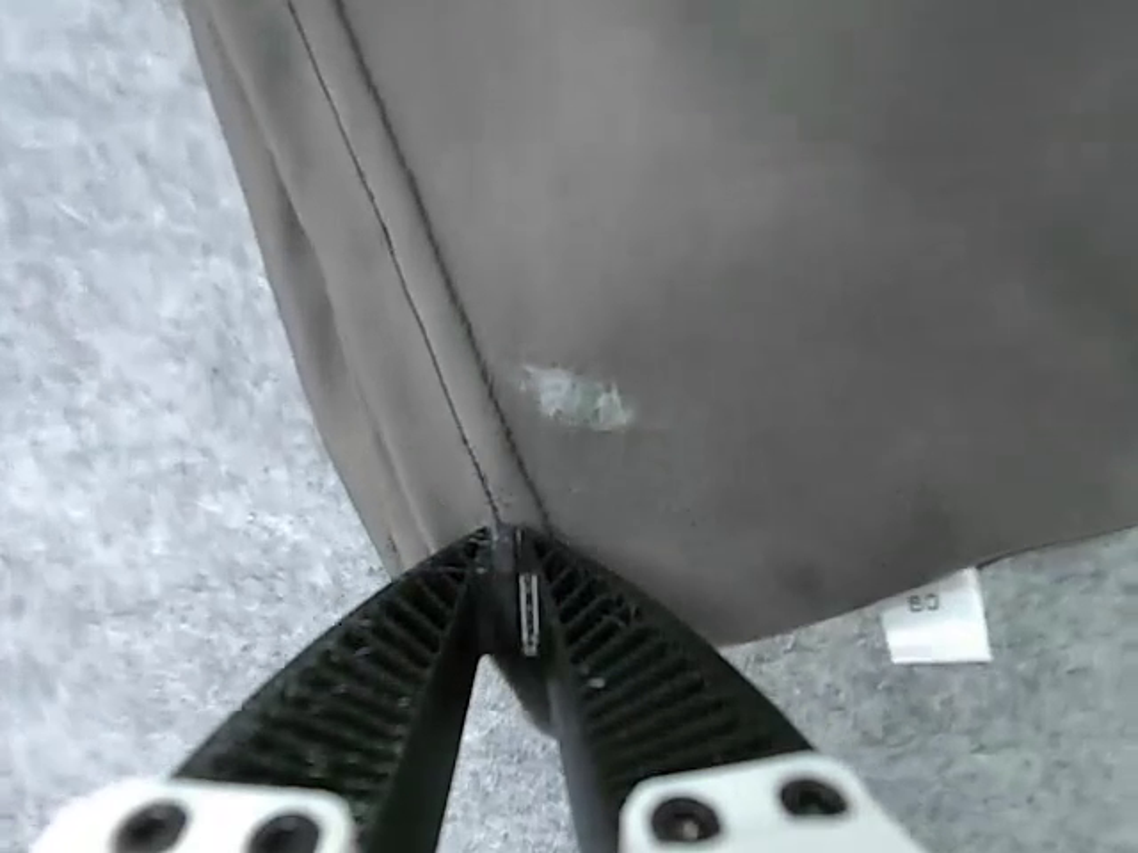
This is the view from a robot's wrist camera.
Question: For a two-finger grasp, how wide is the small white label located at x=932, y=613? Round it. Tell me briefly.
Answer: Probably around 2 cm.

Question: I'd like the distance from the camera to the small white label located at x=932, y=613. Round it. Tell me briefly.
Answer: Estimated at 15 cm.

